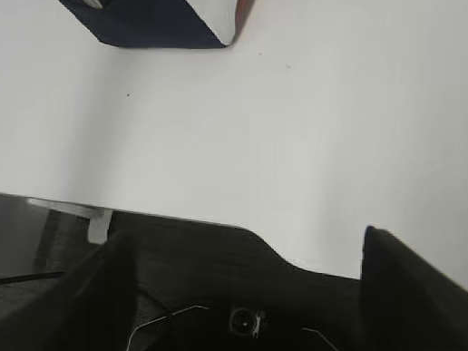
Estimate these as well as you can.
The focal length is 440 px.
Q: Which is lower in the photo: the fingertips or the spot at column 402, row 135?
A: The fingertips.
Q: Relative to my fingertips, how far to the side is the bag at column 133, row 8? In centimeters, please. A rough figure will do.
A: 9 cm to the left.
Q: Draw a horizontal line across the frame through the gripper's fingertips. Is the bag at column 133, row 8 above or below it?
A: Above.
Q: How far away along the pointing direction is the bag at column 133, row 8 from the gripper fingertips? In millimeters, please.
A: 303 mm.
